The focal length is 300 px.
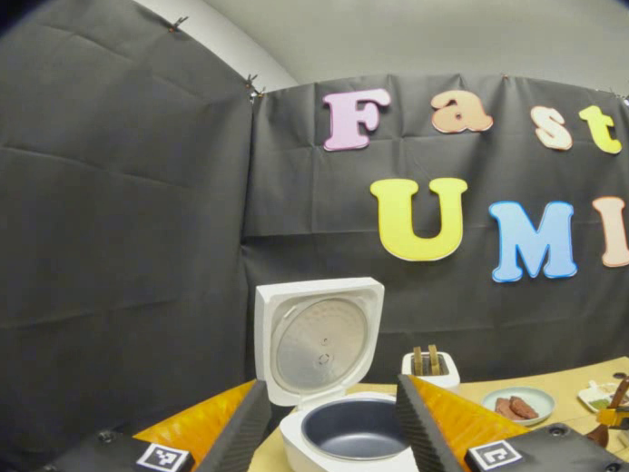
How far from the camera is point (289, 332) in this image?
1.492 ft

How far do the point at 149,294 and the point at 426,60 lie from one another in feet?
10.340

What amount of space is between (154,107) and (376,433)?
1223 mm

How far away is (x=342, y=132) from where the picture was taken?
1.175 m

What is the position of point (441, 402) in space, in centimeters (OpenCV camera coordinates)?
(5.6, 8.4, 10.0)

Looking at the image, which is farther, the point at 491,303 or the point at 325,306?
the point at 491,303

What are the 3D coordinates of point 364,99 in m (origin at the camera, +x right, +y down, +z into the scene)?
(0.217, -0.709, 1.170)

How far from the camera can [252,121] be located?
137.0 centimetres

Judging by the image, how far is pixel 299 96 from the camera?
51.61 inches

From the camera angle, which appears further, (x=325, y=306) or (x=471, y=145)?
(x=471, y=145)

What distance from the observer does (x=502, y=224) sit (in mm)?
878

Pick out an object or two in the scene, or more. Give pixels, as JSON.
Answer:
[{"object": "rice cooker", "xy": [349, 456]}]

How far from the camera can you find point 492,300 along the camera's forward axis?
0.861 metres

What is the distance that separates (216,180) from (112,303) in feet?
2.180

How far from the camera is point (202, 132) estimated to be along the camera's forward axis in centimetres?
101.7

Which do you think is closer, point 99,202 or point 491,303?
point 99,202

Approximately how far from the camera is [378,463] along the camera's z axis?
280mm

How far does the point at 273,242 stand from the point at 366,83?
954 millimetres
